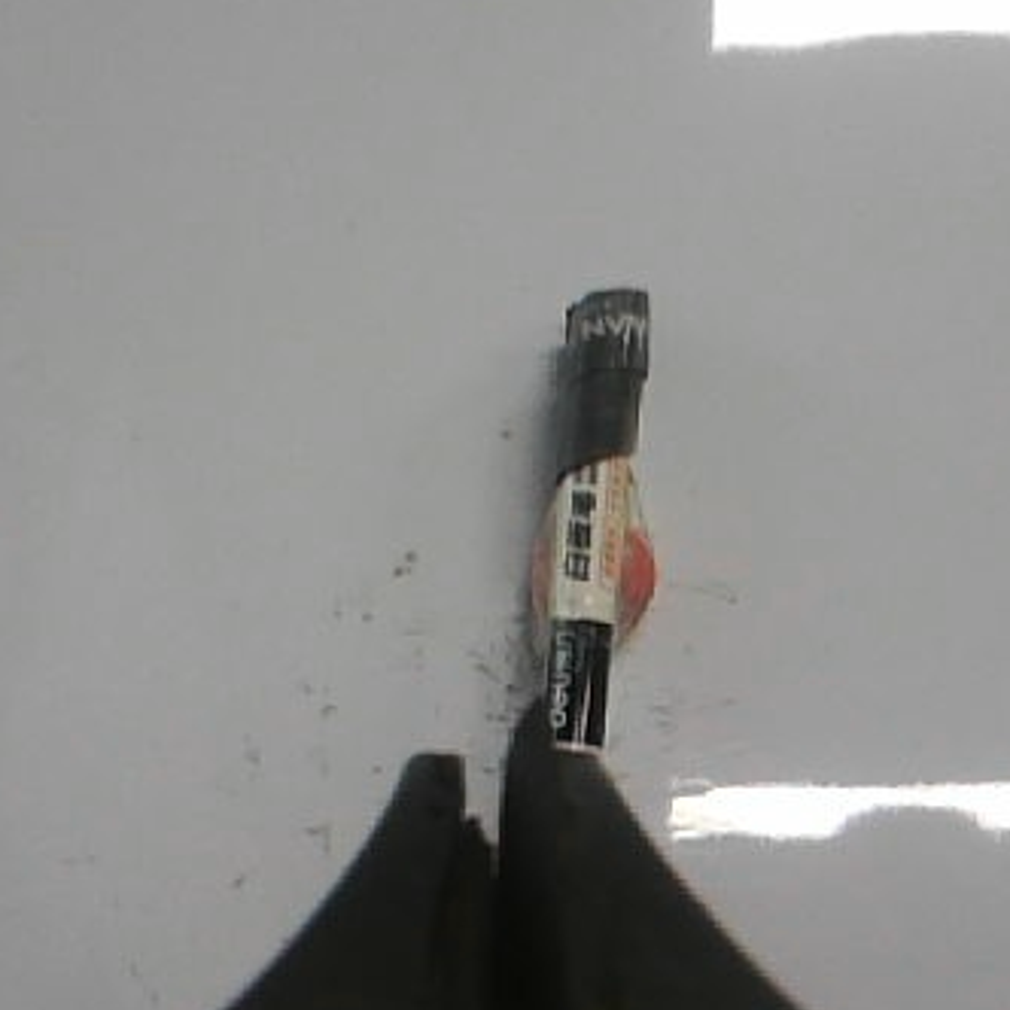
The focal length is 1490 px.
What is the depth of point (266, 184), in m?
0.40
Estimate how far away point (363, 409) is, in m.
0.38
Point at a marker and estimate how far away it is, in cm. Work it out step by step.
Position in the image: (606, 336)
Opposite edges: (553, 517), (632, 521)
Apparent size = sqrt((632 - 553)^2 + (521 - 517)^2) = 79 px
Real size: about 1.8 cm
Depth = focal length * real size / apparent size = 1490 * 1.8 / 79 = 33.9 cm
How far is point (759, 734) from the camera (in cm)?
35.3
